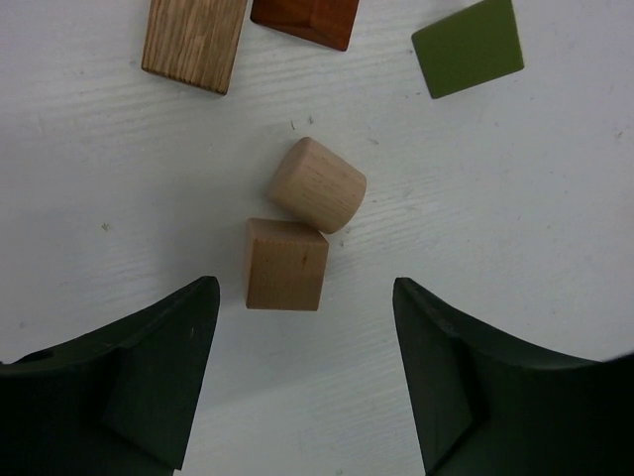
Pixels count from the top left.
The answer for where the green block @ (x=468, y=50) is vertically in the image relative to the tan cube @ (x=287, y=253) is up.
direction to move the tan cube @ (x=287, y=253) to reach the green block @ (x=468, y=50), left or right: right
